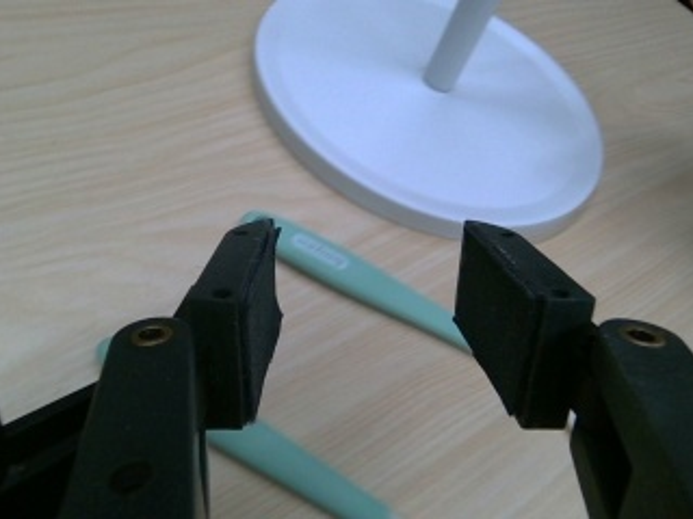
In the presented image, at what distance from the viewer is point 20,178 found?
0.584 ft

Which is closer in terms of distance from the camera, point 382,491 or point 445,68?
point 382,491

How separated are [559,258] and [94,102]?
233 millimetres

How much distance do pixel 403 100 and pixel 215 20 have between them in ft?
0.386

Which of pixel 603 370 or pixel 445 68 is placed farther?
pixel 445 68

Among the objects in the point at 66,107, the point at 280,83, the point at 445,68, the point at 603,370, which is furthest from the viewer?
the point at 445,68

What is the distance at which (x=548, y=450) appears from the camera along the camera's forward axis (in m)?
0.177

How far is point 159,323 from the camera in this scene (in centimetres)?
7.5

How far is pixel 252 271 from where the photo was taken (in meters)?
0.087

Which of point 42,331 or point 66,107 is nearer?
point 42,331

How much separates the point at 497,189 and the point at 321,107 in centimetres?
9.6

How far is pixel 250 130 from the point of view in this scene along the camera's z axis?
0.225 m

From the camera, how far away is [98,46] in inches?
8.97

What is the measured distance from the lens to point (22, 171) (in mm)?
180

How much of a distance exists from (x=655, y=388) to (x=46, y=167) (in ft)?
0.685

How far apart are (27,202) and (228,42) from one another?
0.140 m

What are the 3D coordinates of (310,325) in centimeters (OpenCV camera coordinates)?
(-1.4, 2.5, 17.8)

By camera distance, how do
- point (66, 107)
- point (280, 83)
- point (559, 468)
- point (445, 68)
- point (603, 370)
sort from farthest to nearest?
point (445, 68) → point (280, 83) → point (66, 107) → point (559, 468) → point (603, 370)

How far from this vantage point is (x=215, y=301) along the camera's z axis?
0.251ft

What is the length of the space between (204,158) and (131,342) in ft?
0.499

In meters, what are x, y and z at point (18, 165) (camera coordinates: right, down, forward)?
(-0.130, -0.037, 0.181)

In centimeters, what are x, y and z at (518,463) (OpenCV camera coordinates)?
(6.3, 7.4, 17.1)

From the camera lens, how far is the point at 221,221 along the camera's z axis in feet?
0.632
